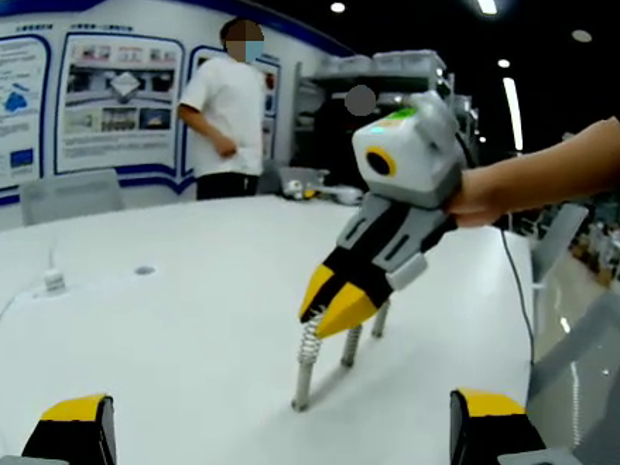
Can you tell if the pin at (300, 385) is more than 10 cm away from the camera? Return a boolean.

true

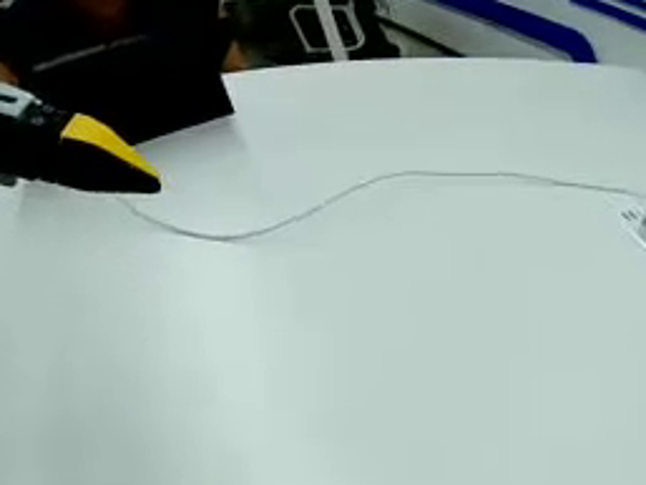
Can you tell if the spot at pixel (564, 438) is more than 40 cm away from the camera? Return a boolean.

false

